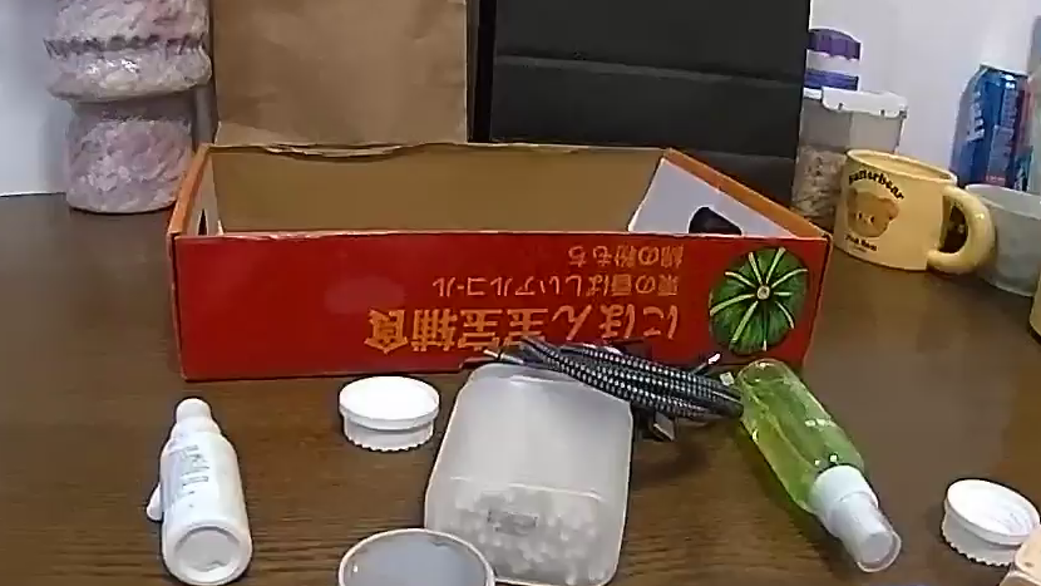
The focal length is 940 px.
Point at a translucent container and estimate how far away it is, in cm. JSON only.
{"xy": [536, 482], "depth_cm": 28.8}
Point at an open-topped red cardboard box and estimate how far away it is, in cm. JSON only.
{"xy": [492, 300], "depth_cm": 43.0}
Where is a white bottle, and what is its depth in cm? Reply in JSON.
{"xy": [203, 495], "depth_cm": 28.9}
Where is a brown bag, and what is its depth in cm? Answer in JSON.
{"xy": [341, 11], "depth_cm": 68.7}
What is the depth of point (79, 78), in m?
0.638
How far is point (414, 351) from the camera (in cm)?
43.7
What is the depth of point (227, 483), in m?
0.302
